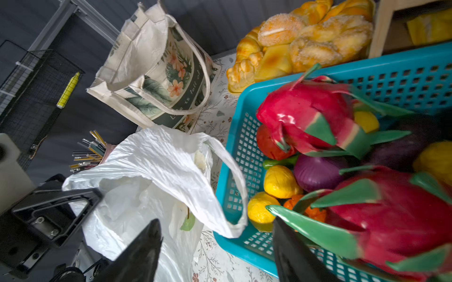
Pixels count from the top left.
### Which way across the photo must the basket near 244,146 be dragged so that it reaches the canvas tote near 151,80? Answer right or left.
left

### Taking the basket near 244,146 as the starting point, is the canvas tote near 151,80 up or down in the frame?
up

